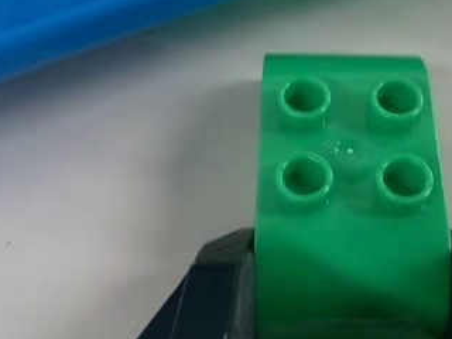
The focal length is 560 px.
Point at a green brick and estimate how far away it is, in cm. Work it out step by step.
Location: (352, 201)
Edges: (258, 206), (446, 210)
Apparent span = √((446 − 258)² + (210 − 206)²) = 188 px
Actual span ≈ 3.0 cm
Distance = focal length × actual span / apparent span = 560 × 3.0 / 188 = 8.9 cm
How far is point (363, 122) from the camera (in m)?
0.098
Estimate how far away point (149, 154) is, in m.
0.119
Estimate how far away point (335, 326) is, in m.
0.089
